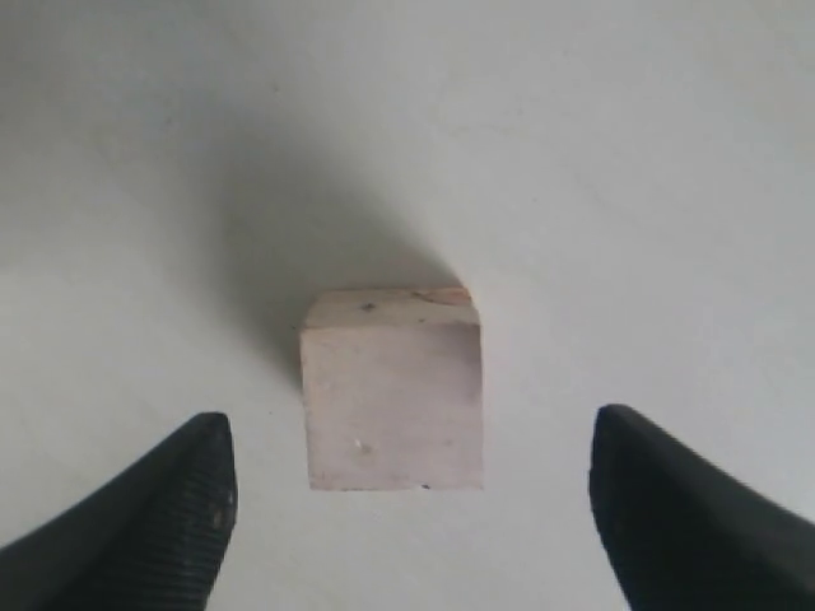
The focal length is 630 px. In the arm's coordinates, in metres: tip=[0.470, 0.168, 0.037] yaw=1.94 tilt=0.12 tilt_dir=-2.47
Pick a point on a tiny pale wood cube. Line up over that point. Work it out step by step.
Tiny pale wood cube: at (391, 357)
Spot straight below the gripper: (414, 412)
Gap right in the image ≈ -0.006 m
Gap up in the image ≈ 0.013 m
Image right, in the arm's axes = (cos(yaw), sin(yaw)) = (cos(1.94), sin(1.94)) = (-0.361, 0.933)
Image up, in the arm's axes = (-sin(yaw), cos(yaw)) = (-0.933, -0.361)
Move = gap right · image right + gap up · image up = -0.006 · (-0.361, 0.933) + 0.013 · (-0.933, -0.361) = (-0.010, -0.010) m
Target = tip + move = (0.470, 0.168) + (-0.010, -0.010) = (0.460, 0.158) m
Length of the move = √((-0.010)² + (-0.010)²) = 0.014 m
Already lined up (within 0.02 m)? 0.014 < 0.02, so yes
